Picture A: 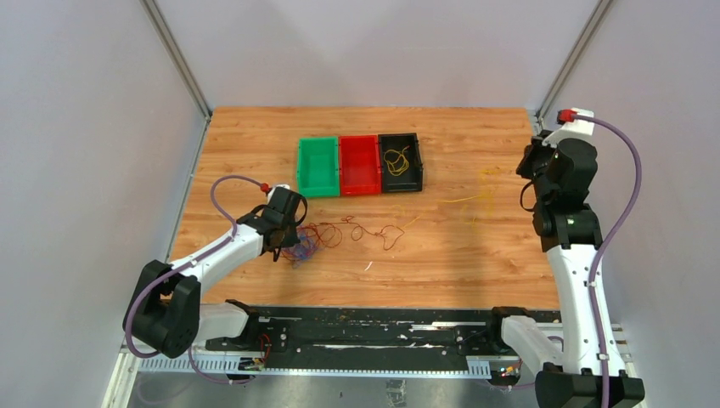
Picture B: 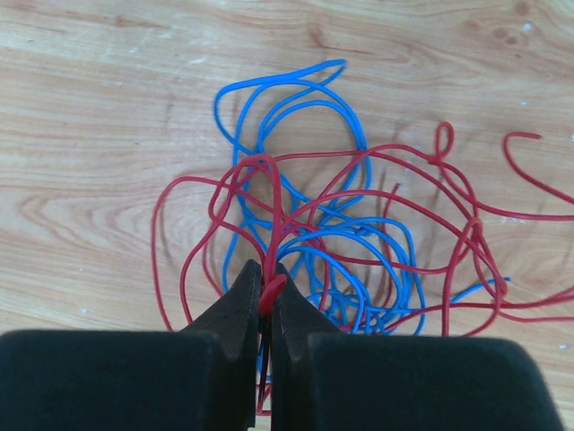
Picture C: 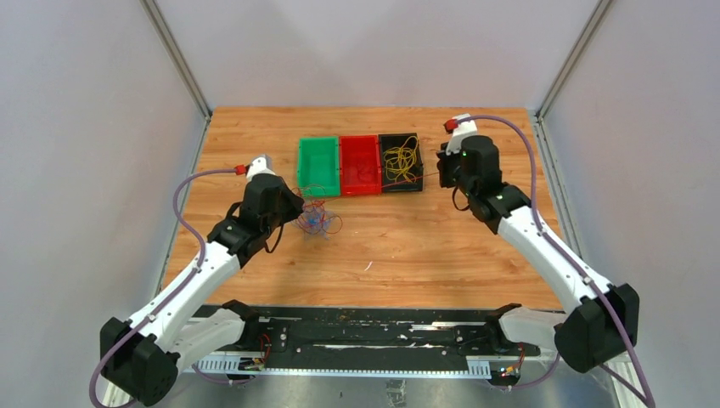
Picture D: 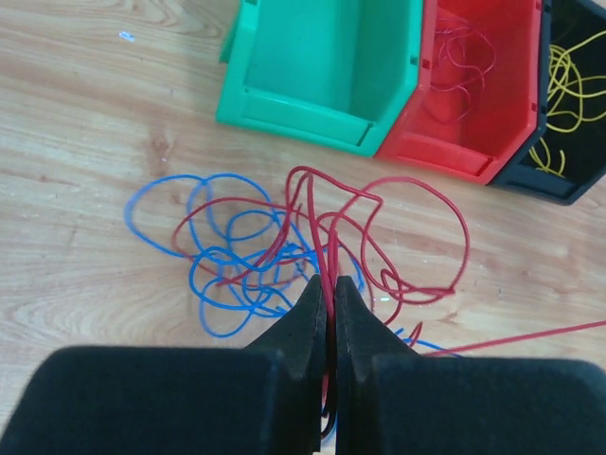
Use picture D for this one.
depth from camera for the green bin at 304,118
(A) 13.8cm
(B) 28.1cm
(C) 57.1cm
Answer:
B
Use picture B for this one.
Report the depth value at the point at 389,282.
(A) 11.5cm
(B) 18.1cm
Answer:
B
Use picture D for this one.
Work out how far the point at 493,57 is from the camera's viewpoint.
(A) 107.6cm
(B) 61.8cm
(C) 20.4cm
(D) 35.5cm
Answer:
D
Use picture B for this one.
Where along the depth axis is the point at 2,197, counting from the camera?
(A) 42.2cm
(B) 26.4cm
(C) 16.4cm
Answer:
C
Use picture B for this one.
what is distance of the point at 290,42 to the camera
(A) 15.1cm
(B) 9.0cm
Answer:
A
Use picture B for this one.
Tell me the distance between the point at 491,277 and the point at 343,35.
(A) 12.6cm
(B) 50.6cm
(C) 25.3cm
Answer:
A
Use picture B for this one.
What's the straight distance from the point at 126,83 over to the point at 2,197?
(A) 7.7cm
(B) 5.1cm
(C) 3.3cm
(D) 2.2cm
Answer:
A
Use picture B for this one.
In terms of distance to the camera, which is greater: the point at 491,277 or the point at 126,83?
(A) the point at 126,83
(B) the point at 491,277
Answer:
B
